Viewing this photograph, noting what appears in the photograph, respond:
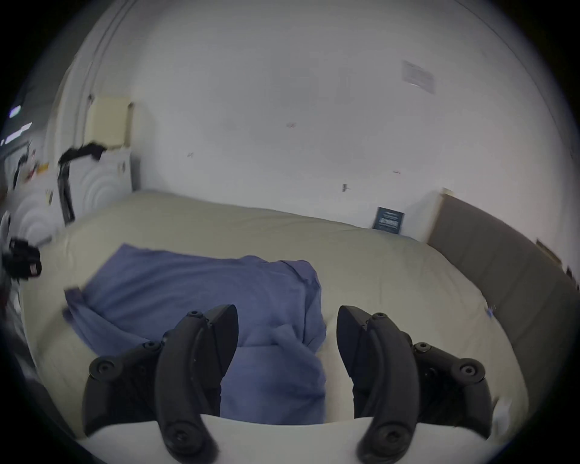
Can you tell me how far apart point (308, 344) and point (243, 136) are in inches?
38.27

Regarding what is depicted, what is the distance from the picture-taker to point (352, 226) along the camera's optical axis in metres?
0.872

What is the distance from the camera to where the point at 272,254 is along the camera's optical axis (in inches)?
20.69

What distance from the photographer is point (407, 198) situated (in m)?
0.822

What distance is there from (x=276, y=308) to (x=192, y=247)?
35.0 cm

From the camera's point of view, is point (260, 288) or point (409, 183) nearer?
point (260, 288)

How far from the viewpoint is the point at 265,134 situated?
0.818 metres

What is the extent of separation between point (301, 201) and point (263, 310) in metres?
0.716

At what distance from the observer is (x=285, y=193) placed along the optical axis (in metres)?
0.933

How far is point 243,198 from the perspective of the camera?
982 millimetres

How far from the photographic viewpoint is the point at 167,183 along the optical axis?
3.369ft

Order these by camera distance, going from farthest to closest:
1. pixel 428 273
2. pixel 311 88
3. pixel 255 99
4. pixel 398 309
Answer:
pixel 255 99 → pixel 311 88 → pixel 428 273 → pixel 398 309

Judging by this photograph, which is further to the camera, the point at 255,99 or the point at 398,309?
the point at 255,99

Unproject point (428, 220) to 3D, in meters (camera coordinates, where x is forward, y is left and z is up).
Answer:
(0.833, -0.848, 0.070)

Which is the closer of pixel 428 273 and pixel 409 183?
pixel 428 273

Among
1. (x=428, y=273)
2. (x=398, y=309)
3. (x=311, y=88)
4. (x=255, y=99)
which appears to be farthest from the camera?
(x=255, y=99)

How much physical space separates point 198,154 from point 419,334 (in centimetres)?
130.2

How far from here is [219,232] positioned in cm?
60.5

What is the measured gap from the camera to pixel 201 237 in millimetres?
554

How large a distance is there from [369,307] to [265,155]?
84.6cm

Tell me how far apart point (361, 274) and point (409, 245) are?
44.4 cm

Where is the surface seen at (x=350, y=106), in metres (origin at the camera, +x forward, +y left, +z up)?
(0.686, -0.306, 0.643)

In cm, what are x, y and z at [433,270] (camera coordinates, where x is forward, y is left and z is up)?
(50.7, -56.2, -14.9)
